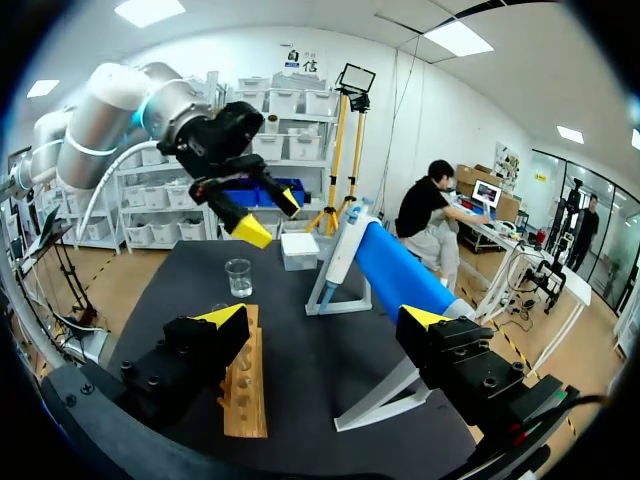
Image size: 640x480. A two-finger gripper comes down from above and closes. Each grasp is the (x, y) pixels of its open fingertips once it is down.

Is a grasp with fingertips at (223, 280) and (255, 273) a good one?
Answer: Yes

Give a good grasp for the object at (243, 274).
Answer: [[223, 277], [255, 273]]

